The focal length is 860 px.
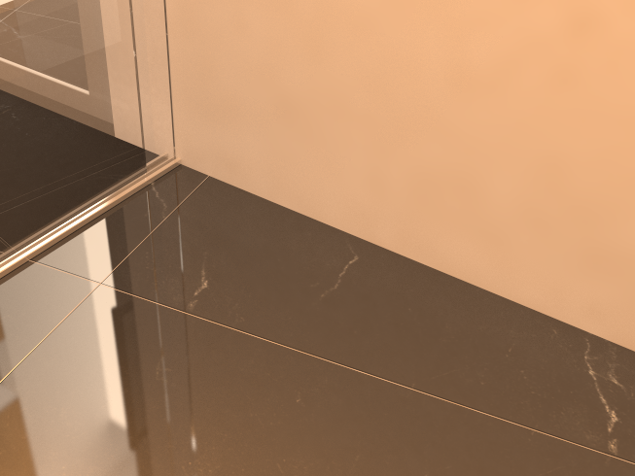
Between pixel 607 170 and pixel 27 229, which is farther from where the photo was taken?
pixel 27 229

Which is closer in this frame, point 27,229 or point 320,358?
point 320,358

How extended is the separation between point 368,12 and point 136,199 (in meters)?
0.92

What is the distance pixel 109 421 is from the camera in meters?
1.84

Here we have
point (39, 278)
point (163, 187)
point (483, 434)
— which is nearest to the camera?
point (483, 434)

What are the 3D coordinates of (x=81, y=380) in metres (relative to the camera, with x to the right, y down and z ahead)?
(-0.54, 0.32, 1.93)

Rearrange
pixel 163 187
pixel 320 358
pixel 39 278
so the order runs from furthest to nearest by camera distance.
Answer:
1. pixel 163 187
2. pixel 39 278
3. pixel 320 358

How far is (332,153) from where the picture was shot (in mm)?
2329

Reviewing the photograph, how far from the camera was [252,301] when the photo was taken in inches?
85.9

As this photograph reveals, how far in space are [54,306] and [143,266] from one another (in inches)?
10.3

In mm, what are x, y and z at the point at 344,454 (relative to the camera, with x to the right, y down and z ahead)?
(55, 448, 1803)

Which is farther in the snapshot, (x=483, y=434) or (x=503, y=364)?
(x=503, y=364)

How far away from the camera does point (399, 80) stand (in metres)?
2.09

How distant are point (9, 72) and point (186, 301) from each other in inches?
27.8

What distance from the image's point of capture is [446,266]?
2.29 meters

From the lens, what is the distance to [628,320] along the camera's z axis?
6.77 feet

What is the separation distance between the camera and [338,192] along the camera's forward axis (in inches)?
93.8

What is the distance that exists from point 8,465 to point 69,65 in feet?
3.30

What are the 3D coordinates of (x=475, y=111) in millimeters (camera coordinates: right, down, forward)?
(363, -294, 2019)

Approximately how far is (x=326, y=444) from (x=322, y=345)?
0.98 feet

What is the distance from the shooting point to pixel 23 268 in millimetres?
2248

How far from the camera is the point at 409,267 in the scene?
7.62ft

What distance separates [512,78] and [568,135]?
0.57 ft
